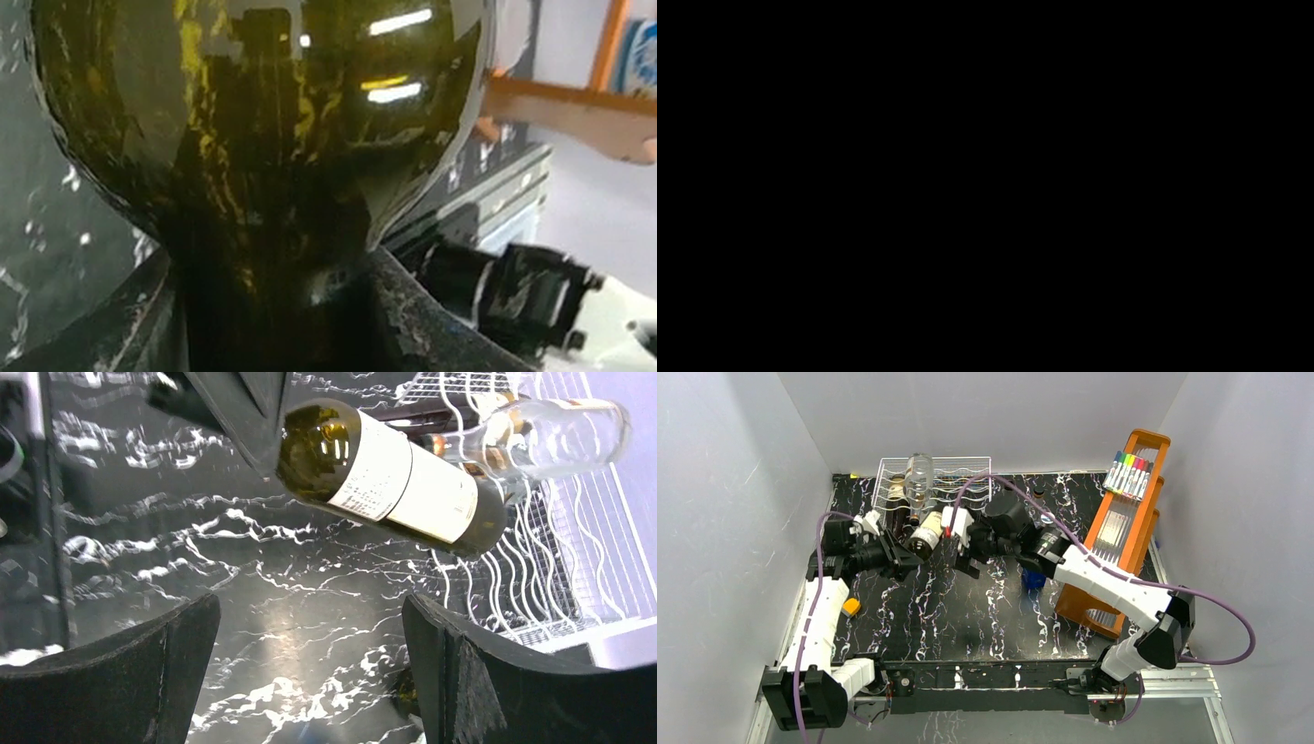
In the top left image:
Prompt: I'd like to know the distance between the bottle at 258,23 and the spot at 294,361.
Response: Just about 4.7 cm.

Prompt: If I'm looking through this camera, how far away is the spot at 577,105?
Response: 49.5 cm from the camera.

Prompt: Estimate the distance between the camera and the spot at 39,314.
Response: Close to 9.5 cm.

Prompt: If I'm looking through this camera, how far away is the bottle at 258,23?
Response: That's 9.9 cm.

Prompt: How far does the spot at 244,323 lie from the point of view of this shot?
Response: About 11.1 cm from the camera.

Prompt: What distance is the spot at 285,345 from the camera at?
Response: 11.2 cm from the camera.

